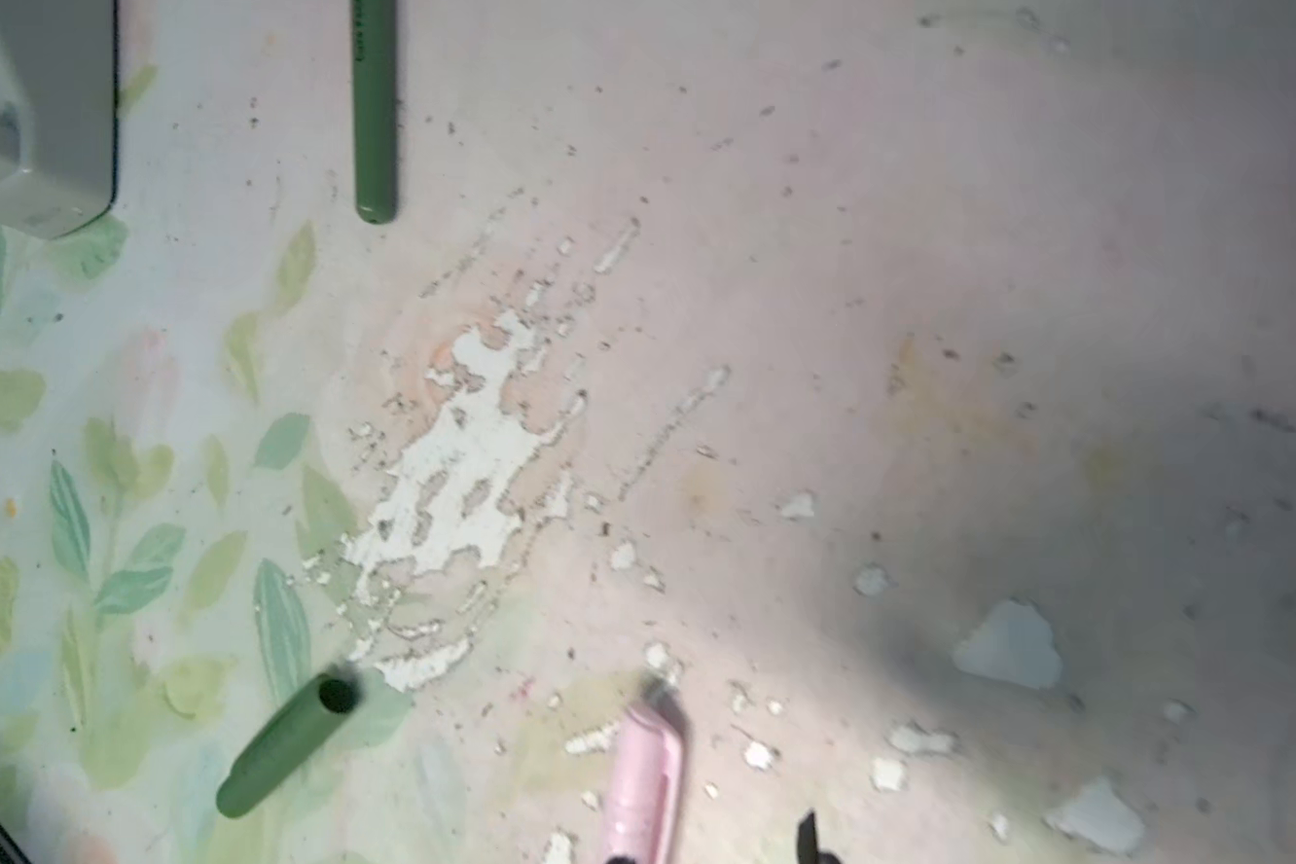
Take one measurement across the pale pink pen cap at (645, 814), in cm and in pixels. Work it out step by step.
Real span ≈ 1.8 cm
Edges: (605, 808), (675, 819)
Apparent span = √((675 - 605)² + (819 - 808)²) = 71 px
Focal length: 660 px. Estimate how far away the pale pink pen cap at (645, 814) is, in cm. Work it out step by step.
Depth = focal length × real span / apparent span = 660 × 1.8 / 71 = 16.7 cm
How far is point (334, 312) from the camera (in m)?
0.21
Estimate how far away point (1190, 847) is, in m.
0.13
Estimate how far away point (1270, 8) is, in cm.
12.9
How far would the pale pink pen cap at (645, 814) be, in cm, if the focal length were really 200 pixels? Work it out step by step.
Depth = focal length × real span / apparent span = 200 × 1.8 / 71 = 5.1 cm
